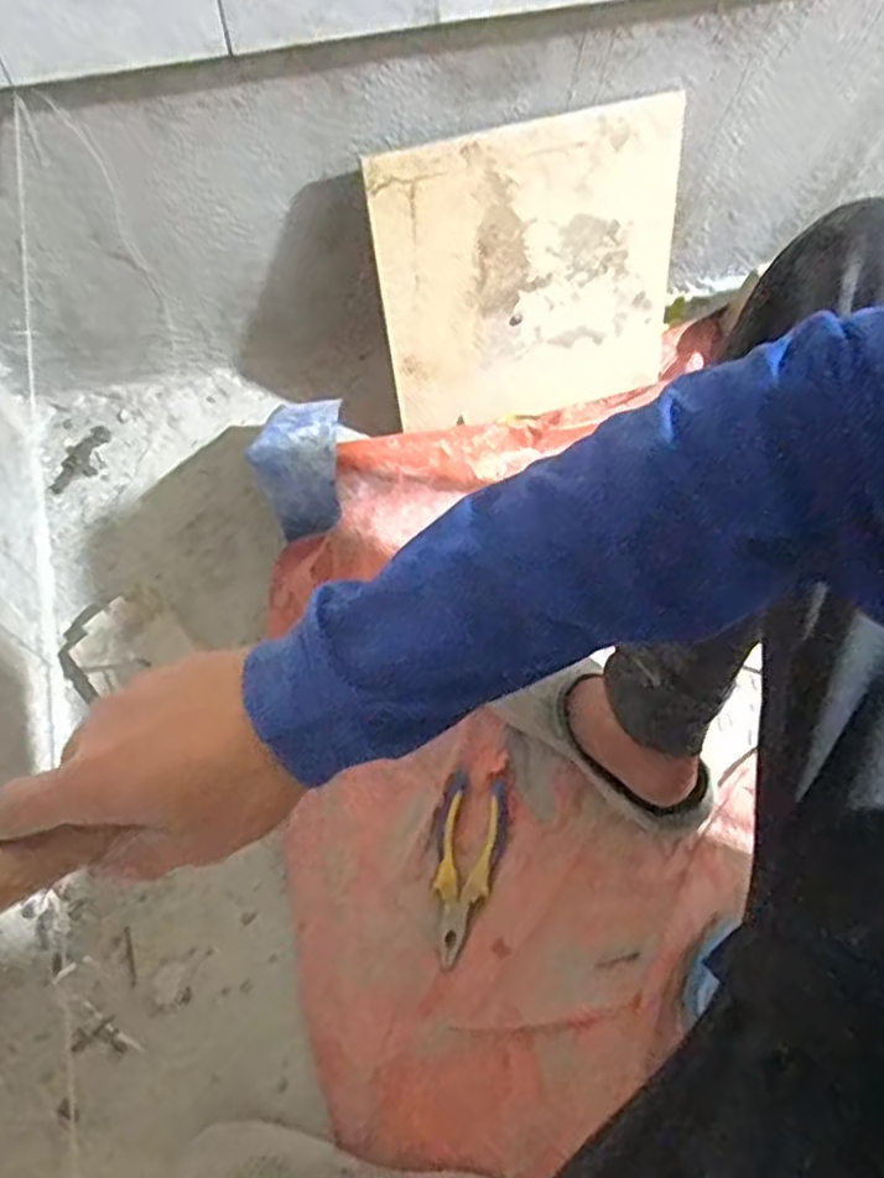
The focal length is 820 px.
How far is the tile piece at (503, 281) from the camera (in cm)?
80.0
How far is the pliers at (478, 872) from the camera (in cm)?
71.8
